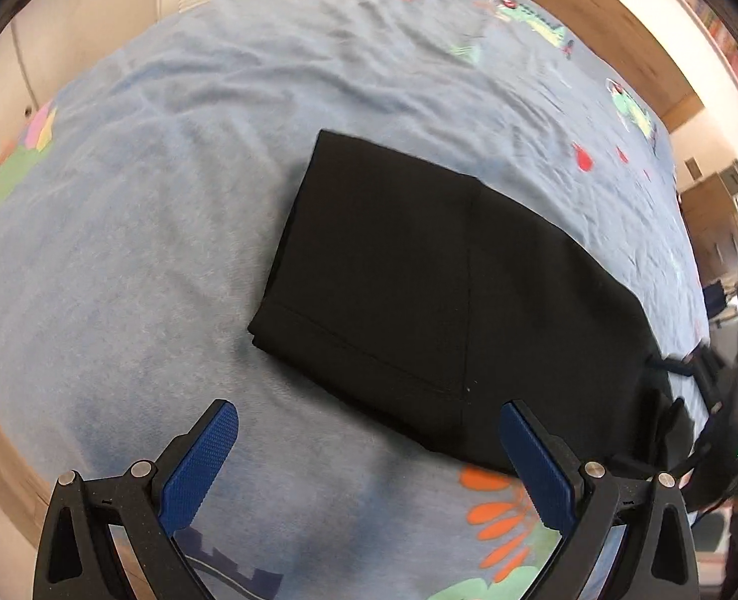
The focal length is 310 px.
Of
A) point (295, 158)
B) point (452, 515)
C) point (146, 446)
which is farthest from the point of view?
point (295, 158)

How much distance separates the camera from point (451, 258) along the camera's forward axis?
0.160 metres

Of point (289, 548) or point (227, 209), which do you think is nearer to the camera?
point (289, 548)

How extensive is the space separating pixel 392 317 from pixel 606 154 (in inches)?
18.02

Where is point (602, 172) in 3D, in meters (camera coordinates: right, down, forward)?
(0.310, -0.174, 0.297)

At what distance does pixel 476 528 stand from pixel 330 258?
17.3 cm

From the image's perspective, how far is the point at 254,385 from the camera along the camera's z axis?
0.132 metres

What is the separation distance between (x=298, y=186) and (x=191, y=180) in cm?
6.6

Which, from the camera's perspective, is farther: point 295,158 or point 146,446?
point 295,158

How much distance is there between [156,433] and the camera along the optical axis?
0.110 meters

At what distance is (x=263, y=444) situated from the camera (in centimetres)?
12.4

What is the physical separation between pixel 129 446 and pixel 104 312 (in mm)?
69

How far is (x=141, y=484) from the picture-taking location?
0.051 meters

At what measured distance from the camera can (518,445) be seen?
85 mm

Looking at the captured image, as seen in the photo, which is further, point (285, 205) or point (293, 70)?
point (293, 70)

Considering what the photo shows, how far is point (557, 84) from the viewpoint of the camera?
14.38 inches

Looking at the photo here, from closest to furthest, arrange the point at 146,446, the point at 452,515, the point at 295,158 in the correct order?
the point at 146,446, the point at 452,515, the point at 295,158

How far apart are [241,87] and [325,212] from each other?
148mm

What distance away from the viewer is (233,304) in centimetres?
14.0

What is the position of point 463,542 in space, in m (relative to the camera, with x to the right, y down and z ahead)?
(0.056, 0.139, 0.132)

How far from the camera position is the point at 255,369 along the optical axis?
13.4 cm

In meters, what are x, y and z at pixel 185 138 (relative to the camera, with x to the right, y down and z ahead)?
(-0.120, -0.108, 0.157)

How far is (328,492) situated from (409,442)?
0.048 m
